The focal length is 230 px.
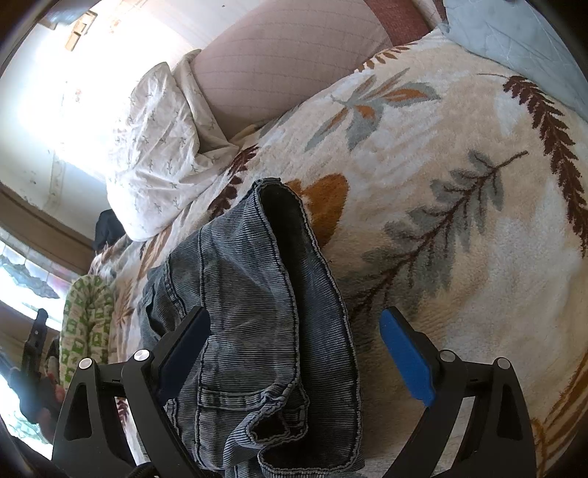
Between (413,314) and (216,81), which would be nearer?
(413,314)

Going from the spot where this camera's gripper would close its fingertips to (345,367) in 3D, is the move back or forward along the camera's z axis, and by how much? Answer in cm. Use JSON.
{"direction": "back", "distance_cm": 2.7}

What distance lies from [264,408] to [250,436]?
0.018 m

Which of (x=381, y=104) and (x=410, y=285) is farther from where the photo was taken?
(x=381, y=104)

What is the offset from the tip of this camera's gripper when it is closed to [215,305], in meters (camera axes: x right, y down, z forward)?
(-0.053, 0.004, 0.015)

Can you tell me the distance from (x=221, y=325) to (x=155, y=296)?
3.37 inches

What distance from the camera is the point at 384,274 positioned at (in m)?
0.135

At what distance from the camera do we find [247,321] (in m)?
0.136

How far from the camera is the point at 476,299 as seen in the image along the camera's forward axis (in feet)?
0.297

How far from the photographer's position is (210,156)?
0.327 meters

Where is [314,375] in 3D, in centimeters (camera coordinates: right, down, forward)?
(1.2, 7.1, 10.9)

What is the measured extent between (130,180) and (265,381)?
440mm

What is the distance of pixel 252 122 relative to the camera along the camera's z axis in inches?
14.34

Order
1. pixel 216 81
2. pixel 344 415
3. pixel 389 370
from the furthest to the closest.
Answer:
pixel 216 81, pixel 389 370, pixel 344 415

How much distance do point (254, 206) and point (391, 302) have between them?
101 millimetres

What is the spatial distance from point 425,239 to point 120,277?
2.442 ft

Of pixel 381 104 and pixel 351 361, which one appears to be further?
pixel 381 104

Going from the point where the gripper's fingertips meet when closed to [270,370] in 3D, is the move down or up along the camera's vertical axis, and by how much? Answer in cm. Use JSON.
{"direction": "down", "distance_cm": 3.5}

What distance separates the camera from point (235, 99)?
32.7cm

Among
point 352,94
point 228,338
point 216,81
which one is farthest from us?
point 216,81

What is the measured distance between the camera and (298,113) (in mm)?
303

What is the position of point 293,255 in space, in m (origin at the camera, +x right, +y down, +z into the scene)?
(0.001, 0.006, 0.139)

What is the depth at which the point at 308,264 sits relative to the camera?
0.132 m

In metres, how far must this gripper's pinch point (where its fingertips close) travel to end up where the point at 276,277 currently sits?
0.022

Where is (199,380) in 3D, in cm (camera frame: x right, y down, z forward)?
(-5.9, 8.6, 11.6)

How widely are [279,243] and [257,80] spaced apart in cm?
32.5

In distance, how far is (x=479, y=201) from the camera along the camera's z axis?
10.7 centimetres
